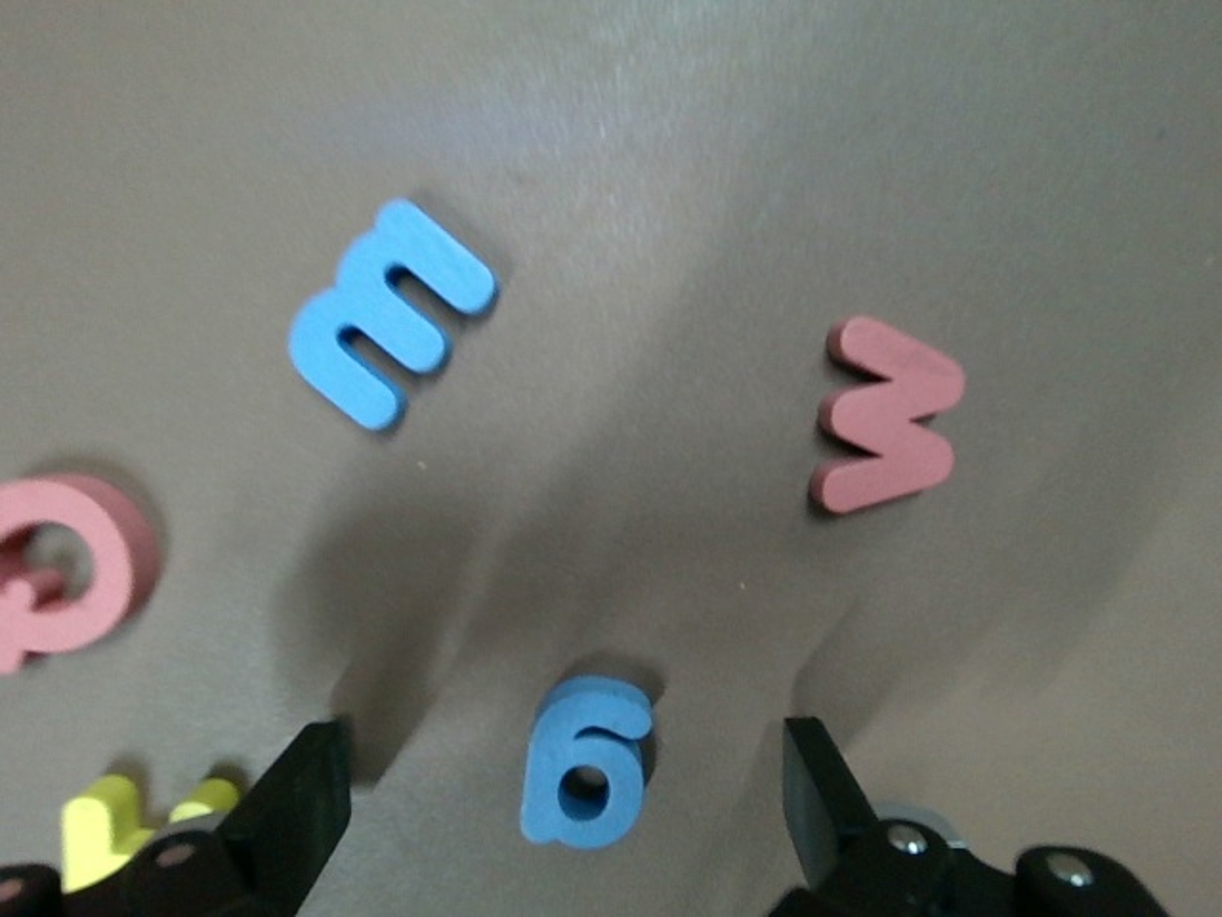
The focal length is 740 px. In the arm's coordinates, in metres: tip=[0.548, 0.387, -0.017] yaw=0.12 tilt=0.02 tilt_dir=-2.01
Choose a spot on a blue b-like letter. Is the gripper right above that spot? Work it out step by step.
Blue b-like letter: pixel (589, 761)
Where the gripper would land: (566, 730)
Error right in the image ≈ 0.005 m
Error up in the image ≈ 0.003 m
Image right, in the arm's axes = (cos(yaw), sin(yaw)) = (cos(0.12), sin(0.12)) = (0.993, 0.120)
Image up, in the arm's axes = (-sin(yaw), cos(yaw)) = (-0.120, 0.993)
Move = error right × image right + error up × image up = 0.005 × (0.993, 0.120) + 0.003 × (-0.120, 0.993) = (0.005, 0.004) m
Target = tip + move = (0.548, 0.387) + (0.005, 0.004) = (0.553, 0.391) m
Length of the move = √(0.005² + 0.004²) = 0.006 m
Lined up (within 0.02 m)? 0.006 < 0.02, so yes
